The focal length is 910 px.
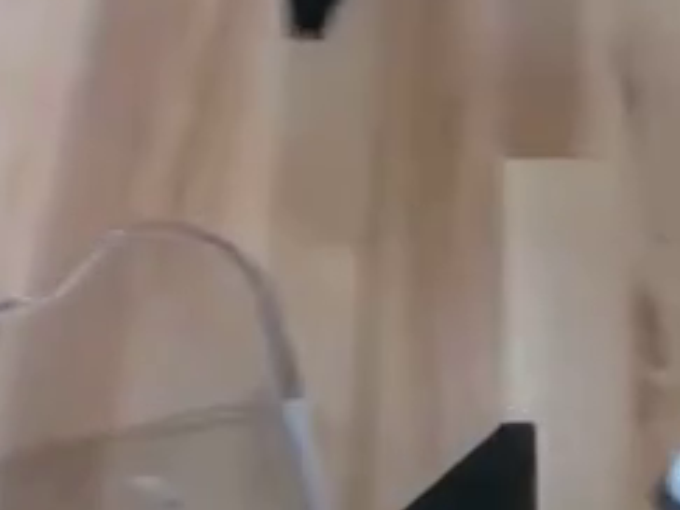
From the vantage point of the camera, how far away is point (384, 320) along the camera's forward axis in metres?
0.328

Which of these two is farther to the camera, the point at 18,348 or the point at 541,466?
the point at 18,348

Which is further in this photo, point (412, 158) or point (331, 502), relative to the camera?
point (412, 158)

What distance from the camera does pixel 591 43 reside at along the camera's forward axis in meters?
0.372

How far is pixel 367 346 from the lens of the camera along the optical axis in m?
0.325

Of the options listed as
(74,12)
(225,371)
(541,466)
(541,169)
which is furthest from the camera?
(74,12)

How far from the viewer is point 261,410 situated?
0.319 metres

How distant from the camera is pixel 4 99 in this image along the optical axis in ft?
1.273

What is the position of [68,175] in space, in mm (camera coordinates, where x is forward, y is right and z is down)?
(369, -97, -29)

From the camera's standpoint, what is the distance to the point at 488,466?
0.090 m

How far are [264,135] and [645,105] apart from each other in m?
0.151

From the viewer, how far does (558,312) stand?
1.053ft

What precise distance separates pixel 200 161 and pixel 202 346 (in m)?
0.075

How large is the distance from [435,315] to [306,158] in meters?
0.082

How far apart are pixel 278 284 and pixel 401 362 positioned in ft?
0.176

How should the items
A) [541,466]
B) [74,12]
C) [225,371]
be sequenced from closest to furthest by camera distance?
1. [541,466]
2. [225,371]
3. [74,12]

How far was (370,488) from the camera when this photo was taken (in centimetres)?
30.2

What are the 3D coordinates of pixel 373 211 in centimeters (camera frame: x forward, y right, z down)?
(34.8, 1.4, -1.6)

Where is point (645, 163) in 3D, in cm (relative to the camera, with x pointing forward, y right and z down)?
(34.3, 11.9, -3.7)

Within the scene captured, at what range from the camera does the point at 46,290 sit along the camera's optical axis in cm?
34.9

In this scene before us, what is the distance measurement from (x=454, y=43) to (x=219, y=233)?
123 millimetres

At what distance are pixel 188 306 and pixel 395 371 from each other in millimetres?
77

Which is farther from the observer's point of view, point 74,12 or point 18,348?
point 74,12
